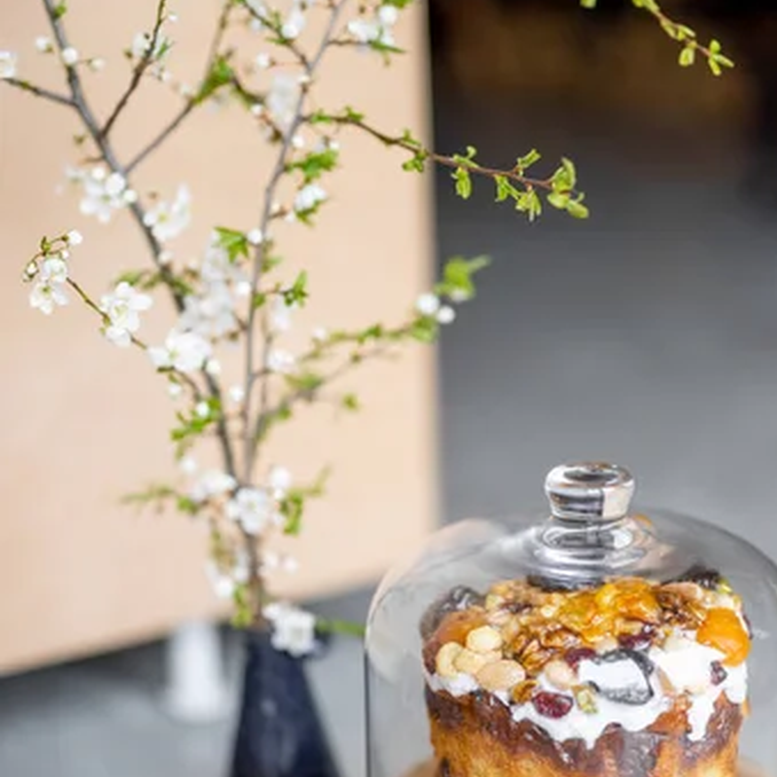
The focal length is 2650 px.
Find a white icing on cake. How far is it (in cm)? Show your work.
Pixel: (626, 681)
Opposite edges: (432, 688), (746, 679)
Size in pixels = √((746 − 432)² + (688 − 679)²) = 314 px
Physical size ≈ 15.1 cm
Depth = focal length × physical size ÷ size in pixels = 2650 × 15.1 ÷ 314 = 127.4 cm
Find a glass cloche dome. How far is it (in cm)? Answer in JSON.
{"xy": [587, 720], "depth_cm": 127.2}
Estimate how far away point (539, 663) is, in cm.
127.7
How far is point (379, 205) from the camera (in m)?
1.76
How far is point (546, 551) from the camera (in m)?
1.35
